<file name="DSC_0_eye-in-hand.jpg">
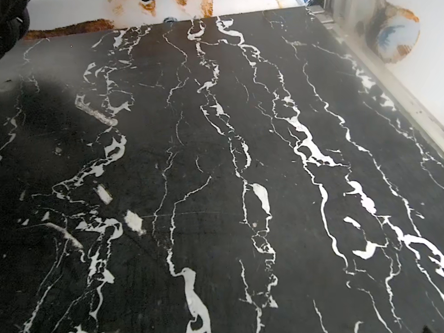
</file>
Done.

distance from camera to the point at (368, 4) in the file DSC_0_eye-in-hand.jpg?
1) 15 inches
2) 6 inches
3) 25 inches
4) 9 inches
1
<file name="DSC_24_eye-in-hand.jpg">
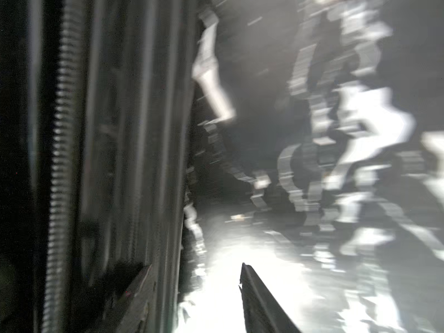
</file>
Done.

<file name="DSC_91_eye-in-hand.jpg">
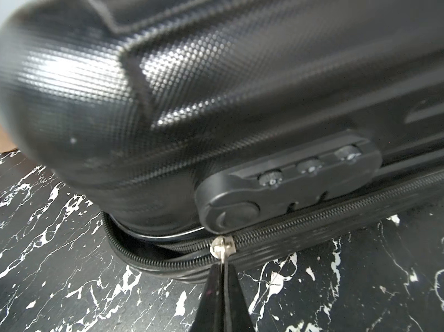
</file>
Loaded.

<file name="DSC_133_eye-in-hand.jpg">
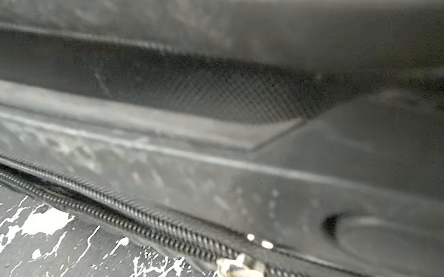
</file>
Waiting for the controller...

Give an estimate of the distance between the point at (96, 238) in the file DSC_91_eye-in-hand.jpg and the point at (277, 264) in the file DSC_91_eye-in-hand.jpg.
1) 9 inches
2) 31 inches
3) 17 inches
1
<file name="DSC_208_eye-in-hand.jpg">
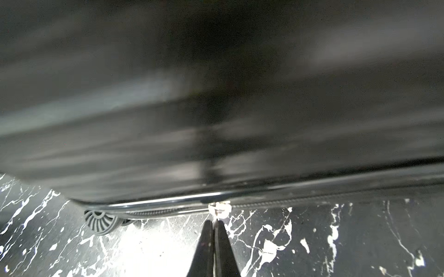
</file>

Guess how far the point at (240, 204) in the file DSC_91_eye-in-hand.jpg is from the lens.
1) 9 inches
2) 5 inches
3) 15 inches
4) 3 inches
4
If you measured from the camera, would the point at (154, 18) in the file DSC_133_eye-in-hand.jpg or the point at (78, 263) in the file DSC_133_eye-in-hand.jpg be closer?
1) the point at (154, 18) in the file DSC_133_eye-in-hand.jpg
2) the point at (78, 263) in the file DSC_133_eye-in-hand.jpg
1
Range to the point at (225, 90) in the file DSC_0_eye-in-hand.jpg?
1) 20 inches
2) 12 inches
2
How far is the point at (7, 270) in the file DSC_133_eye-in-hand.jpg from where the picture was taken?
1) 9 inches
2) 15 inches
1
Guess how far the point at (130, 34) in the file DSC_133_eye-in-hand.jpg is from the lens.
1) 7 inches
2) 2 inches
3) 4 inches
2
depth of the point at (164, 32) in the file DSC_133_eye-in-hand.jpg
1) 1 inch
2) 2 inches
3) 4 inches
2
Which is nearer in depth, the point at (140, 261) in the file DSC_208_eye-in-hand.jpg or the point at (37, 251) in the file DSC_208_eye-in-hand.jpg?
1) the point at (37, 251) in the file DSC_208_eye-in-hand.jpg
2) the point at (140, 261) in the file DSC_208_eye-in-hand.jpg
2
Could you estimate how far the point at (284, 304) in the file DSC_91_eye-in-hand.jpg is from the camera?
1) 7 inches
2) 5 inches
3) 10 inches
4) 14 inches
1
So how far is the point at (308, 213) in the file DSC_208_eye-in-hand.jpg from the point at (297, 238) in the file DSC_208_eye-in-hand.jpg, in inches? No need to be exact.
1 inch
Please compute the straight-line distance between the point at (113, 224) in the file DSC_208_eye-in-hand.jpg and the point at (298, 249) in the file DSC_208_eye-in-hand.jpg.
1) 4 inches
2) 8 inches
2
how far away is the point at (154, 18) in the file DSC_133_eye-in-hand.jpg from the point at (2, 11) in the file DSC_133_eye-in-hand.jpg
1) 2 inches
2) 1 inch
2
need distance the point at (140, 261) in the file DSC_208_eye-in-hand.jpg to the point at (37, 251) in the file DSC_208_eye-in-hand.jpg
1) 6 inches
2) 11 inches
1
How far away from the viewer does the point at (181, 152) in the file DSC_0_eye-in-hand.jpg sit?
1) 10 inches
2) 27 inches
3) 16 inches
1
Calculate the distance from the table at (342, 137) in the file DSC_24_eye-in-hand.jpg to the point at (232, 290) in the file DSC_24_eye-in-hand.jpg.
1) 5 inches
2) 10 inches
1
